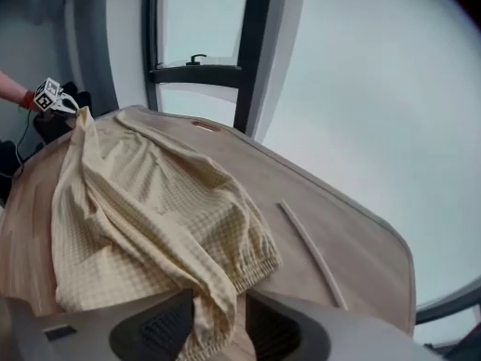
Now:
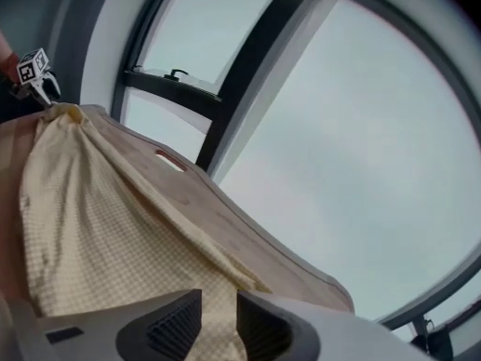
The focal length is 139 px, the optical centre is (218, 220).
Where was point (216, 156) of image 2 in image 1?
[250, 119]
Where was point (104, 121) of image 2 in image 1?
[144, 113]
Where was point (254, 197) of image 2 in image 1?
[297, 155]
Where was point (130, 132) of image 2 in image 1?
[168, 115]
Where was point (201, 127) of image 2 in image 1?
[230, 98]
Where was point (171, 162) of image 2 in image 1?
[207, 127]
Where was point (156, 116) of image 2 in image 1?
[189, 101]
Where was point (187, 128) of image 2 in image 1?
[219, 103]
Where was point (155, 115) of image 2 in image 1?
[188, 101]
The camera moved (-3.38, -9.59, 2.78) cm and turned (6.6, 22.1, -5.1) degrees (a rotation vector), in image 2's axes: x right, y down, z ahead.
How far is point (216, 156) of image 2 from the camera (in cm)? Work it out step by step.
Same point in image 1: (250, 119)
Lens distortion: too large to triangulate
Estimated depth: about 60.6 cm
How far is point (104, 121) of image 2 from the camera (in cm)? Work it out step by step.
Same point in image 1: (144, 113)
Lens distortion: too large to triangulate
Estimated depth: about 37.2 cm
